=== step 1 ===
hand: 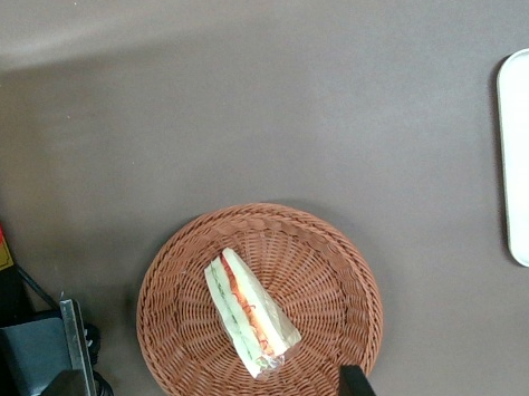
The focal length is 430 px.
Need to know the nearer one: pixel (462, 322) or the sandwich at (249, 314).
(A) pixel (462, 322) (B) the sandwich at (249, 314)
(B)
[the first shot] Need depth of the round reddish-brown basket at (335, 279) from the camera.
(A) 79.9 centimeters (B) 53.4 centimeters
(B)
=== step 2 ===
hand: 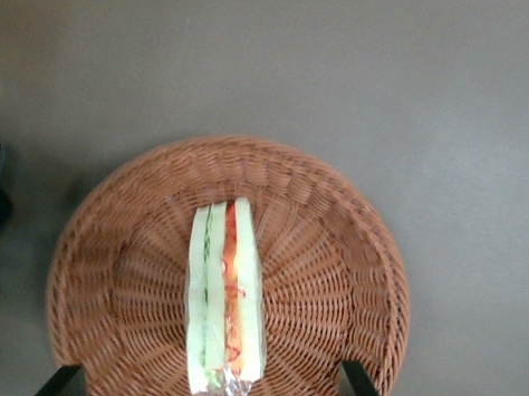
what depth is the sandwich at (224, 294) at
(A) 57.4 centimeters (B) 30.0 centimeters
(B)
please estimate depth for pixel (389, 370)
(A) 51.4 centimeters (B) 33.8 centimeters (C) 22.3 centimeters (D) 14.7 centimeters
(B)
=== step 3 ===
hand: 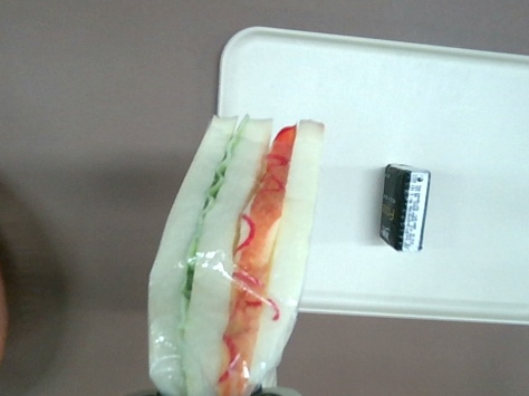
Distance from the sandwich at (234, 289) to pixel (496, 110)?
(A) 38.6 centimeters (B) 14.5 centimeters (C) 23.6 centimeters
(A)
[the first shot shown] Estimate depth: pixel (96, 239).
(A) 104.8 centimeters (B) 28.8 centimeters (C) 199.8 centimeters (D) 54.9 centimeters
(D)
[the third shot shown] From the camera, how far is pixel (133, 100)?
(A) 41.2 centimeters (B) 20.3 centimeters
(A)
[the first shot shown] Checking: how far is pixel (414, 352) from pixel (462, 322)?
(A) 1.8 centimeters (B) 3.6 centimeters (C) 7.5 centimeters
(C)
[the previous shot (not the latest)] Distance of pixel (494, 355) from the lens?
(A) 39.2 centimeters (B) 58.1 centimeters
(A)
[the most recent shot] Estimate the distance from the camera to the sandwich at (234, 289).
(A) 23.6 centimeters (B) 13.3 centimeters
(B)
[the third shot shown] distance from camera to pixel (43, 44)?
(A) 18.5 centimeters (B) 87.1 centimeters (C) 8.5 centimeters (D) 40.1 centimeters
(D)
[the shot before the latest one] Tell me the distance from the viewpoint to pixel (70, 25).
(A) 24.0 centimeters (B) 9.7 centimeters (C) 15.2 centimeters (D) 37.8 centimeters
(D)
